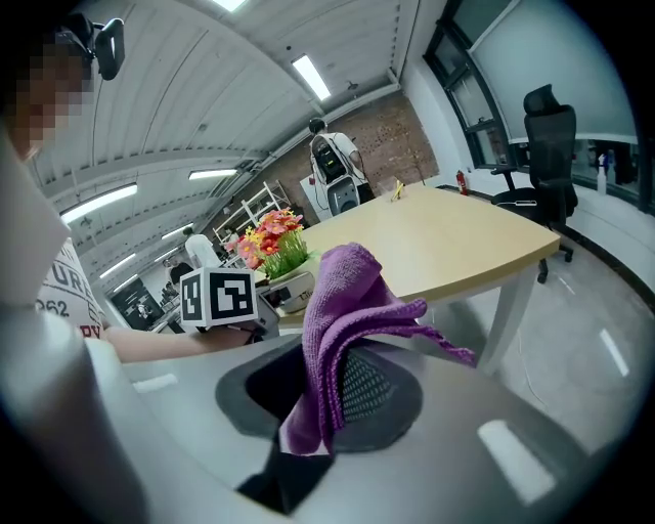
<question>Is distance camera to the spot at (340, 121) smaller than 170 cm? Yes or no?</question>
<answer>no</answer>
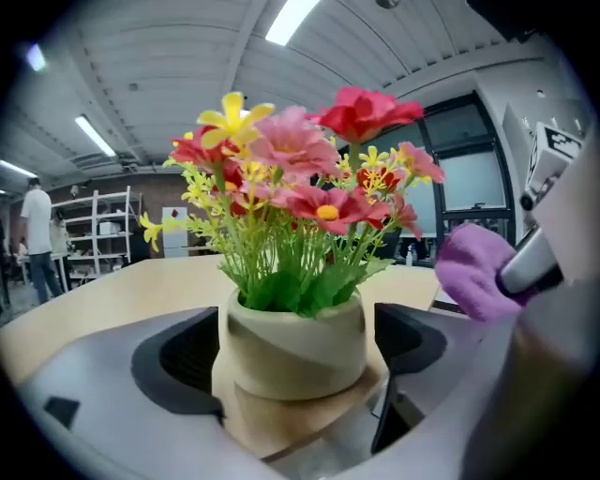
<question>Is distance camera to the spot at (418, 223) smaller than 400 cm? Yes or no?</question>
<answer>yes</answer>
